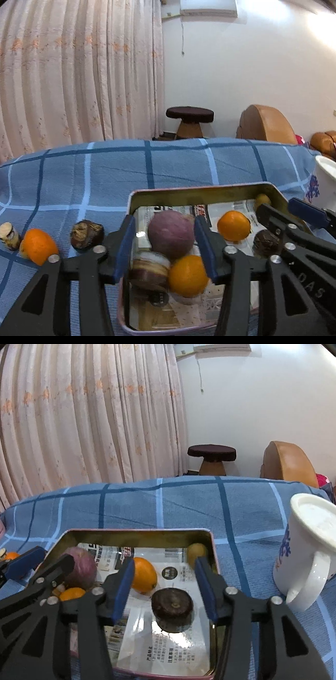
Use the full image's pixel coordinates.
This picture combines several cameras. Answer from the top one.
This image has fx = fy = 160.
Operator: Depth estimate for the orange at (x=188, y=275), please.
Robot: 11 centimeters
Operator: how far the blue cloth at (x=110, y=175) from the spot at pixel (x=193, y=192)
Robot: 13 centimeters
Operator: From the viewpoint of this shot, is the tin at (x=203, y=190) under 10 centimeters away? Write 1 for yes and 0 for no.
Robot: 0
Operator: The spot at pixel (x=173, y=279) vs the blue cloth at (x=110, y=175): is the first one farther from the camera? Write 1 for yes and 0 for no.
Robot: 0
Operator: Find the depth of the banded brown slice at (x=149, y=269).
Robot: 11 centimeters
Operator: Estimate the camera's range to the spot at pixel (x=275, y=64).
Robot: 151 centimeters
